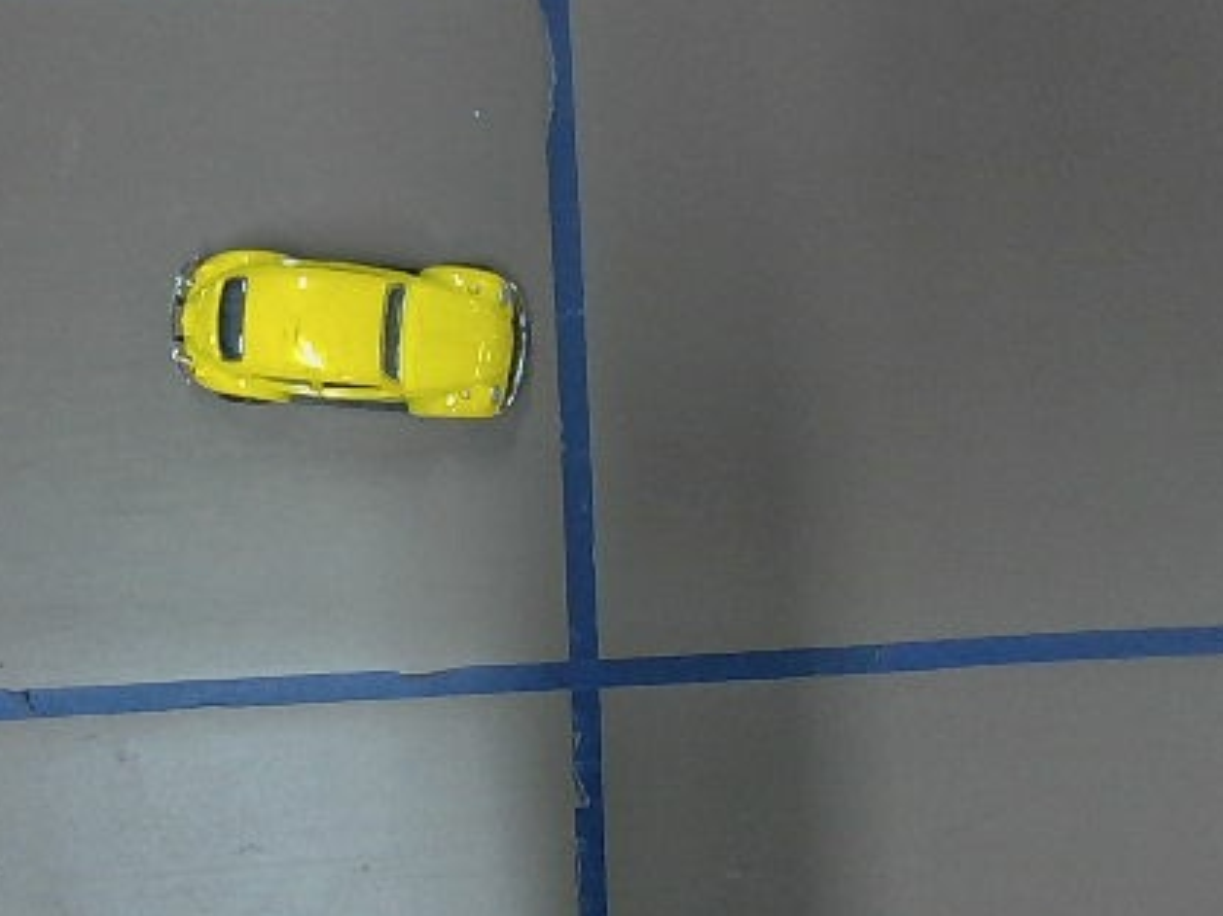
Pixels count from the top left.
Give an estimate of the overall length of the car. Measure in m. -> About 0.114m
What's the minimum gripper opening that fits around the car, in m? -> About 0.043m
How far away from the viewer does the car sit, in m? -> About 0.421m
